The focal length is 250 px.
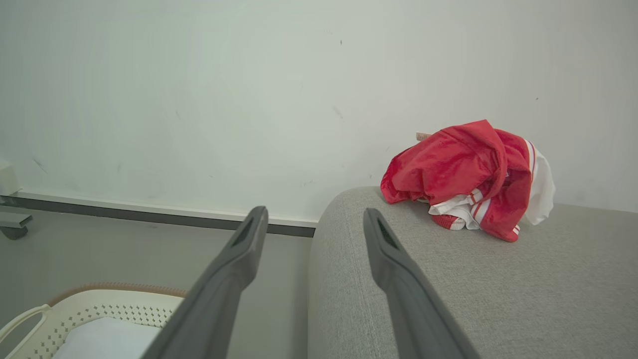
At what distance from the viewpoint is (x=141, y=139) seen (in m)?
0.69

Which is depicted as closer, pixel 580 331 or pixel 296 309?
pixel 580 331

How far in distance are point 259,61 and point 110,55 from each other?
0.37 metres

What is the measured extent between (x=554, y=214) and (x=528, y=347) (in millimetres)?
325

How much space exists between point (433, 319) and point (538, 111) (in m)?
0.88

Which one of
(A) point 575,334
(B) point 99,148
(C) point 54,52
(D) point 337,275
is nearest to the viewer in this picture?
(A) point 575,334

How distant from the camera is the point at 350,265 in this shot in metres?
0.33

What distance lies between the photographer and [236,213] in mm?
817

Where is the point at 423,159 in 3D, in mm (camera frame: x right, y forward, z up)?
(158, 359, 59)

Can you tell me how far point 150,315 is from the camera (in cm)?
47.1

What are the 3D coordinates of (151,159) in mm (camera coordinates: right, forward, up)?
(-496, 719, 117)

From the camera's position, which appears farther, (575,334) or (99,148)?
(99,148)

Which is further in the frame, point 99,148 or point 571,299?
point 99,148

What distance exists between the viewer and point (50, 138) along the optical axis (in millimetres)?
680

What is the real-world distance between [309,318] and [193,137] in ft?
1.89

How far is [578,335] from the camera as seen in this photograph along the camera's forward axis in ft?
0.68

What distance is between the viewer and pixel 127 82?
24.09 inches

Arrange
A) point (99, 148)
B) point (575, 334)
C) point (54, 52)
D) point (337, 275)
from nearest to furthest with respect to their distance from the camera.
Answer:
point (575, 334)
point (337, 275)
point (54, 52)
point (99, 148)

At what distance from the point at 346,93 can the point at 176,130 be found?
1.583ft

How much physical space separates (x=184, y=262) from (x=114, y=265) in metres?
0.18

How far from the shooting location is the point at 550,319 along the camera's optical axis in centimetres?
22.4

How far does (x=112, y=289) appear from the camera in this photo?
1.449 ft

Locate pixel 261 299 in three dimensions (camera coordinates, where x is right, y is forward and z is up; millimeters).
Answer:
(-146, 634, -263)
